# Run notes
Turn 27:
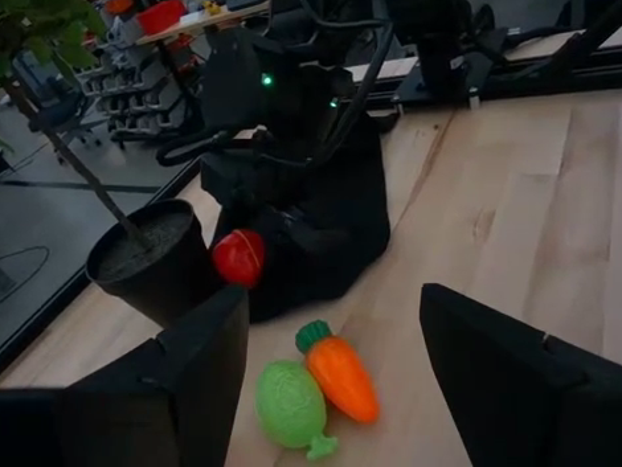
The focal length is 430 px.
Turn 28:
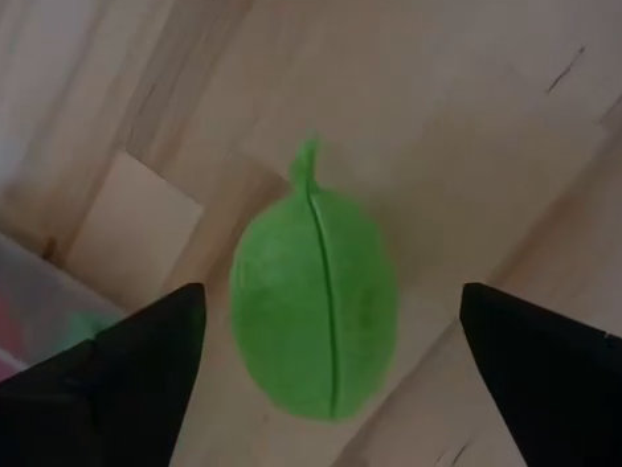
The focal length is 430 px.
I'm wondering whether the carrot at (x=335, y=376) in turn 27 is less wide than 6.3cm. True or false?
True.
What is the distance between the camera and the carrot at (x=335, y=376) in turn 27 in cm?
Close to 30.8cm.
